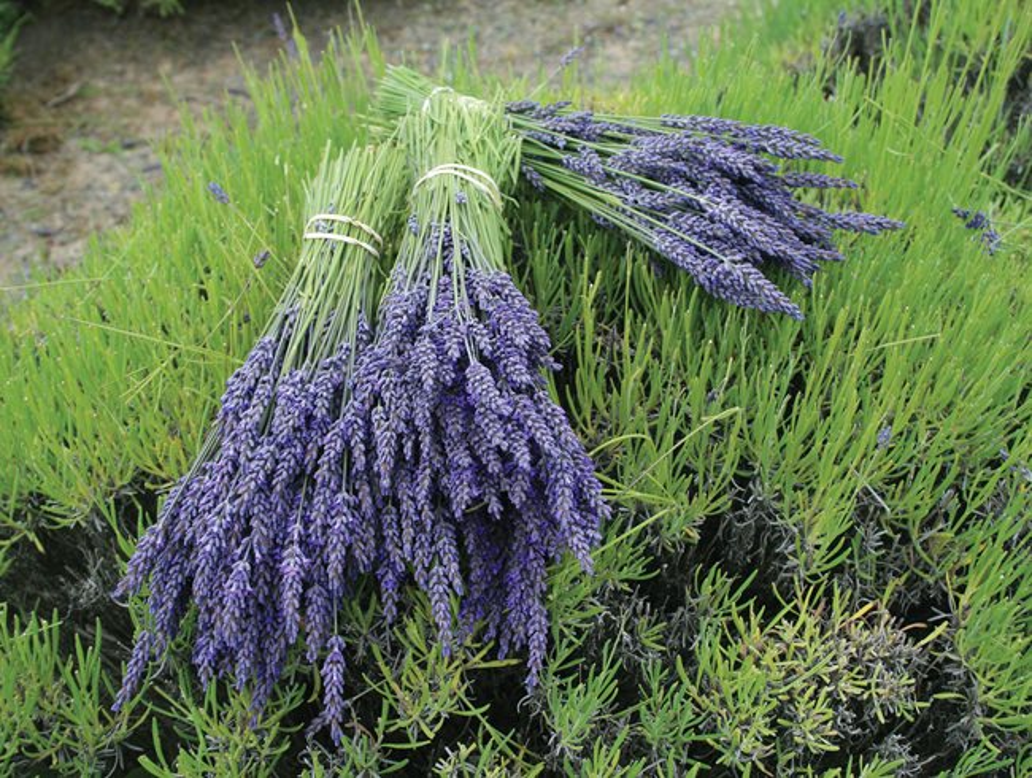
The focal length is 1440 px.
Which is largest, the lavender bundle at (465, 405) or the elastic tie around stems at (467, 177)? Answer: lavender bundle
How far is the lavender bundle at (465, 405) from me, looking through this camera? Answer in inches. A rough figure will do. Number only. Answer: 34
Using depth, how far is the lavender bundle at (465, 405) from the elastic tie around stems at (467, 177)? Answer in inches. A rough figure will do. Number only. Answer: 8
